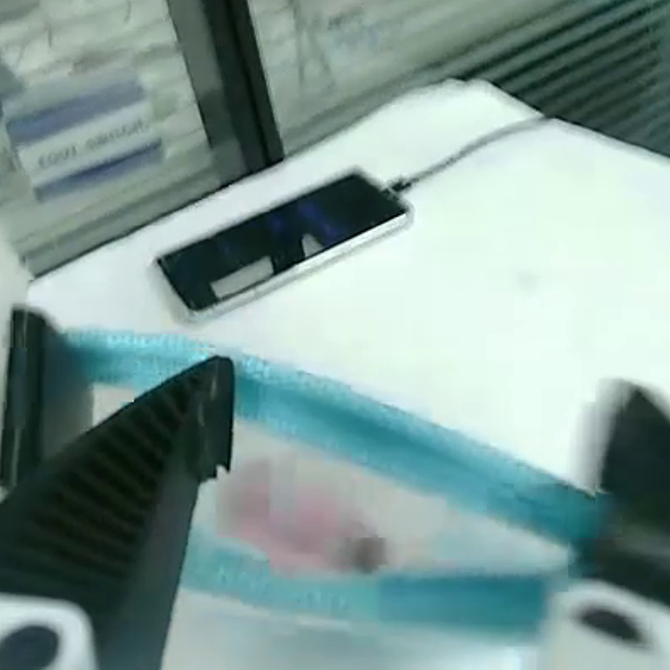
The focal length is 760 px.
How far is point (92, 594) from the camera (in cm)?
8.4
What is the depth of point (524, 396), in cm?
37.6
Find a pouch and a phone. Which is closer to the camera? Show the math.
Pouch: pixel (406, 521), depth ≈ 33.6 cm
Phone: pixel (287, 240), depth ≈ 50.9 cm
Depths: 33.6 < 50.9
Answer: pouch
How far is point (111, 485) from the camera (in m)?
0.101
